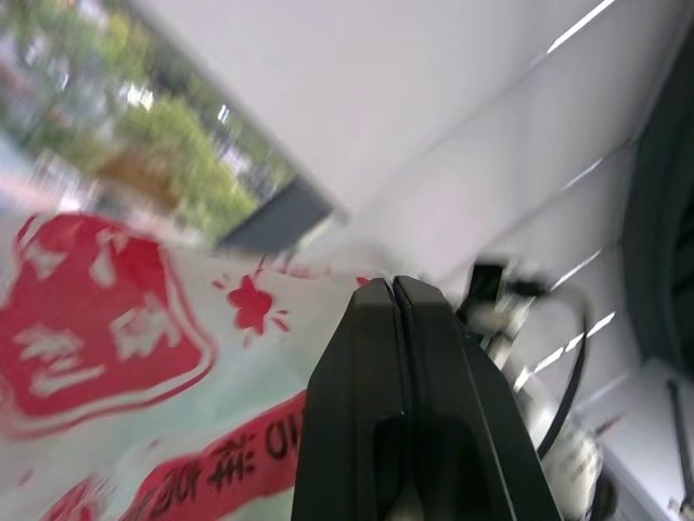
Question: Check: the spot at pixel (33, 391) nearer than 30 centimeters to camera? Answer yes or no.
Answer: Yes.

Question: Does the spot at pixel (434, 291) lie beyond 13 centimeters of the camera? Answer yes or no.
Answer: No.

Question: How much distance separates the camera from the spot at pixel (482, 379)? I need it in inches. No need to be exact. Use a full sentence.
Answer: The spot at pixel (482, 379) lies at roughly 3 inches from the camera.

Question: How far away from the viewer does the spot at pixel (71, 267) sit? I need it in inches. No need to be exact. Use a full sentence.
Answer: The spot at pixel (71, 267) has a depth from the camera of 7 inches.

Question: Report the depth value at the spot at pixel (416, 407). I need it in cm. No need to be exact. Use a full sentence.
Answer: The spot at pixel (416, 407) has a depth from the camera of 6 centimeters.

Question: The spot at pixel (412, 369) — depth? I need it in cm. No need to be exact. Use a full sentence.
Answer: The spot at pixel (412, 369) appears at a camera distance of 7 centimeters.

